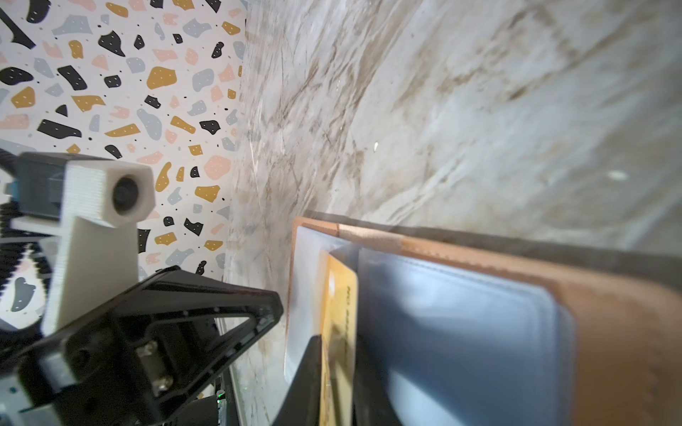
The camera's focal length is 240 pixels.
Query: Please check if the fingers are aligned to the card at (x=339, y=306) within 3 cm.
Result: Yes.
Query: Report the depth value at the card at (x=339, y=306). Answer in cm.
Result: 9.1
